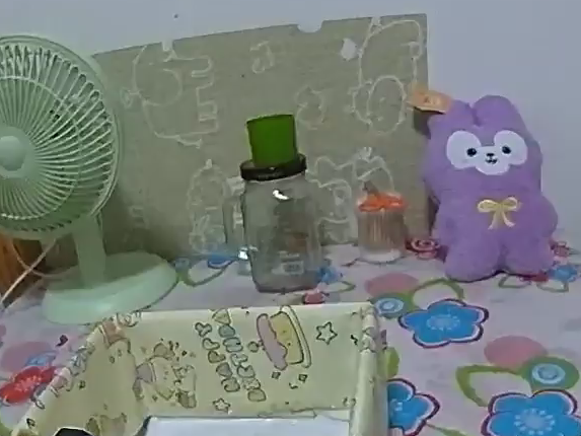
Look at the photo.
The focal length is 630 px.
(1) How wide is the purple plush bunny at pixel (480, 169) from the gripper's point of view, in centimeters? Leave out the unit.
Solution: 11.8
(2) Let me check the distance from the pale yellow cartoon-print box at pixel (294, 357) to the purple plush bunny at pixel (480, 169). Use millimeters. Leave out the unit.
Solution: 336
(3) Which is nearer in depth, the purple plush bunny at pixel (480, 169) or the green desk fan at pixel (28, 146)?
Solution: green desk fan
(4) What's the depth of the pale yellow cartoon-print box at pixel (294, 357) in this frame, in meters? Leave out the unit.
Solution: 0.420
